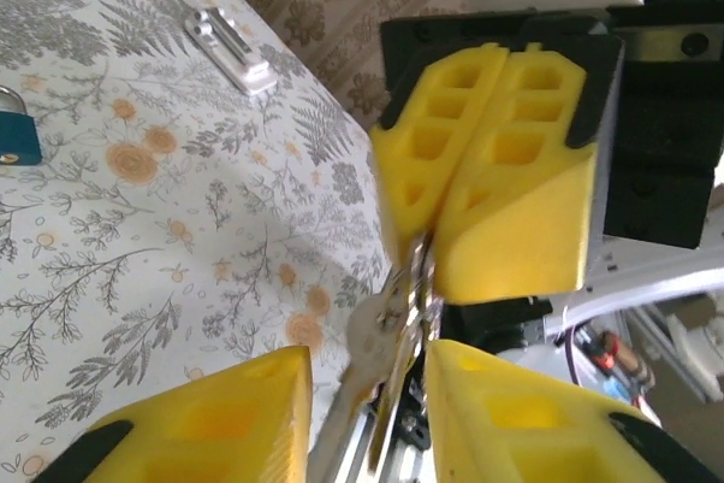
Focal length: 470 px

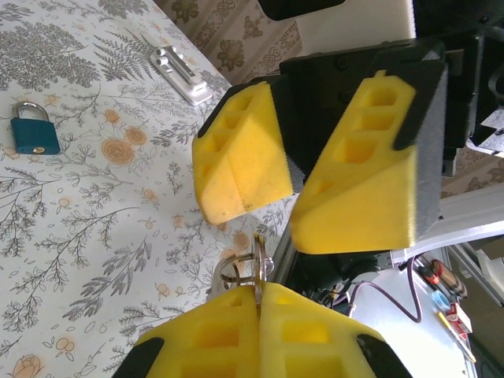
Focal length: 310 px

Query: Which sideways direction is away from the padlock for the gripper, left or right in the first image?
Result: right
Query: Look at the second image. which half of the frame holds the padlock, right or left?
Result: left
